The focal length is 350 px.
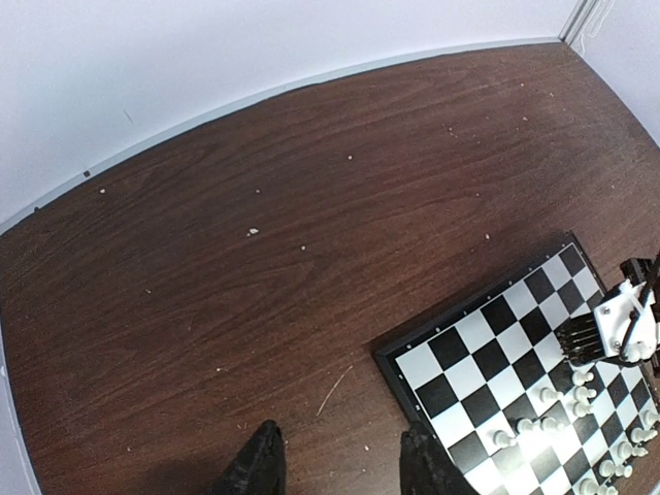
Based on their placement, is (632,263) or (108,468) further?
(108,468)

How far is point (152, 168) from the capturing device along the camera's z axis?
0.37 meters

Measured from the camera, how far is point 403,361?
0.29m

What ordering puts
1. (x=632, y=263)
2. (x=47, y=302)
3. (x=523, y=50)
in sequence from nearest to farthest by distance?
1. (x=632, y=263)
2. (x=47, y=302)
3. (x=523, y=50)

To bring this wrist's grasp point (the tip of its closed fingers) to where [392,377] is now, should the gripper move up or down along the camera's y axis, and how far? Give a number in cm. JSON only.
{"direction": "down", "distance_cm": 5.2}

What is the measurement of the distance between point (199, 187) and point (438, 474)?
373 mm

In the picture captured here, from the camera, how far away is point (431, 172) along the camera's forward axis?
38.6cm

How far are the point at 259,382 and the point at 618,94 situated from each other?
841mm

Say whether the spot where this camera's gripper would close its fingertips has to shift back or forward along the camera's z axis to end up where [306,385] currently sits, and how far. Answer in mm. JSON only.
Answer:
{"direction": "forward", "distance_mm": 204}

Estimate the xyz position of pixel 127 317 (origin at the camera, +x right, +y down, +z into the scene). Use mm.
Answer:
(-217, 61, 308)

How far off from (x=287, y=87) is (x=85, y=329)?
0.39 m

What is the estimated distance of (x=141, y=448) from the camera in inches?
10.34

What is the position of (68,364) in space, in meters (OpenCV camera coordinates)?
(-0.291, 0.115, 0.283)

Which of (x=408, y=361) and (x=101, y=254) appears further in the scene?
(x=101, y=254)

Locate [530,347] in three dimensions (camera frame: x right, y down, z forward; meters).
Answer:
(0.189, 0.088, 0.301)

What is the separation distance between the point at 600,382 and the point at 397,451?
0.771 feet

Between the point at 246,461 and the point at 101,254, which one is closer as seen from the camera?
the point at 246,461

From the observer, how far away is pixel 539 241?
0.36 m

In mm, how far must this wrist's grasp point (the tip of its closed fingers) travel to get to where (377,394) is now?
219

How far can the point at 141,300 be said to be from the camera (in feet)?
1.03

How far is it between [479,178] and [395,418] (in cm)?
28.4

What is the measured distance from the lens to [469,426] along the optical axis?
10.76 inches

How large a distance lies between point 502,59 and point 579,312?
0.44 metres

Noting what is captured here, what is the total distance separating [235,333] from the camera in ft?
1.02

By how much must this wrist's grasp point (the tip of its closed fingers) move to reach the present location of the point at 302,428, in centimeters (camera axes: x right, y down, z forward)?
(-3.4, 9.9, 19.0)

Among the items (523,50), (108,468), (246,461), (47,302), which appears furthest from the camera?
(523,50)

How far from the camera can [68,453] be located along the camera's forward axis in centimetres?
24.9
